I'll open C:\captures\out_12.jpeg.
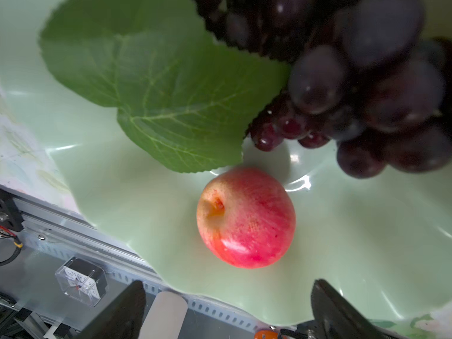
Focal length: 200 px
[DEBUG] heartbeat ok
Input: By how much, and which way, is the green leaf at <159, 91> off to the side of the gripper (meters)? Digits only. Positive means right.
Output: -0.023
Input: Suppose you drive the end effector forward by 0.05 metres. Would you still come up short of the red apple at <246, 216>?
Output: no
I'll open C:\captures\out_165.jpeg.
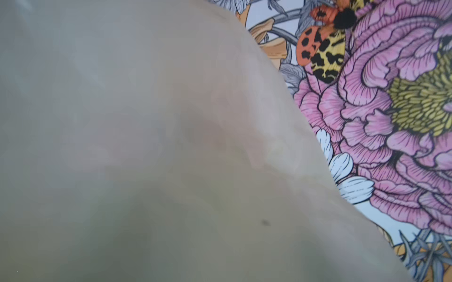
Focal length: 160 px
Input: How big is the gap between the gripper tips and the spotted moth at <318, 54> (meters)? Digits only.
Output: 0.304
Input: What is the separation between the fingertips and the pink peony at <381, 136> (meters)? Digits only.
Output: 0.286
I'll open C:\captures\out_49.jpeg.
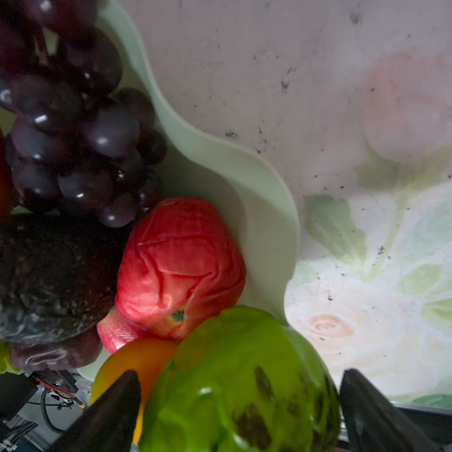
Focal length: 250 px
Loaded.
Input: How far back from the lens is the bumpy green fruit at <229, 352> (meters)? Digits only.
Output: 0.081
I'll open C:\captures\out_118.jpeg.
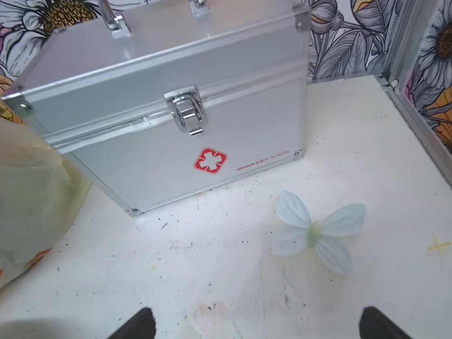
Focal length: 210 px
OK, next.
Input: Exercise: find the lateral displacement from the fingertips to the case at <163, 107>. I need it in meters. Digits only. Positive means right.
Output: -0.083
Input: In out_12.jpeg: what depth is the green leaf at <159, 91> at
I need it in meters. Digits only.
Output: 0.068
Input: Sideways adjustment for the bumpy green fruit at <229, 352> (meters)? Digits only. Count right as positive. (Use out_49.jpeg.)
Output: -0.002
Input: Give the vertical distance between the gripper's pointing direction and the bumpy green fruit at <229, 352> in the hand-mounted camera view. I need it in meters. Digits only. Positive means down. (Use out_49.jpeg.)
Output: -0.021
